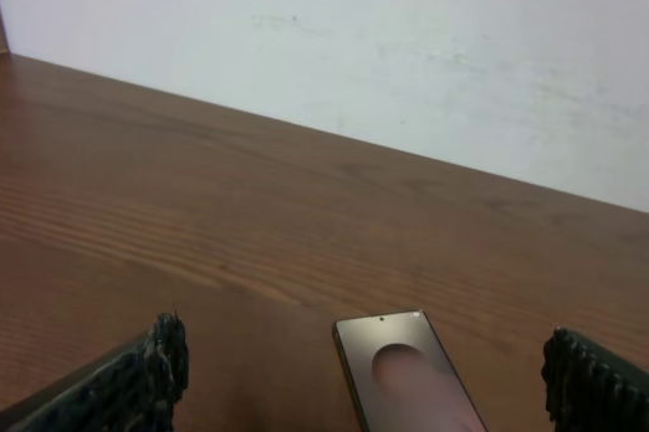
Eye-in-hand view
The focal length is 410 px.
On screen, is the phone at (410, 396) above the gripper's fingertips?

No.

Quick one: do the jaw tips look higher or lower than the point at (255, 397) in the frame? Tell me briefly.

The jaw tips are higher in the frame.

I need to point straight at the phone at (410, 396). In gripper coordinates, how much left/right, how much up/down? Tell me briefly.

Shift 25 mm right and 155 mm down.

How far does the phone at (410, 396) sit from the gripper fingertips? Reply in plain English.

Straight-line range from the fingertips to the phone at (410, 396): 193 mm.

